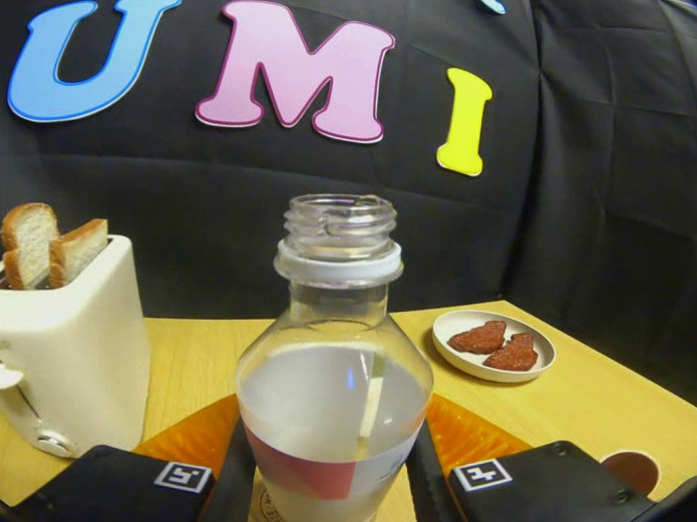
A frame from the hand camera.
Prompt: At what distance from the camera does the spot at pixel <344, 292> appear in mm? Reply in plain English.
Response: The camera sees the spot at pixel <344, 292> at a depth of 82 mm.

Prompt: Under 300 mm from the camera, the spot at pixel <91, 370>?
Response: Yes

Prompt: From this vantage point, how far off is the white plate at <493, 345> in mm? Reply in plain English.
Response: From the lens, the white plate at <493, 345> is about 443 mm away.

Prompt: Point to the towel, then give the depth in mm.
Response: I can't see the towel here.

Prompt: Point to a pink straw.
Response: I can't find the pink straw in this picture.

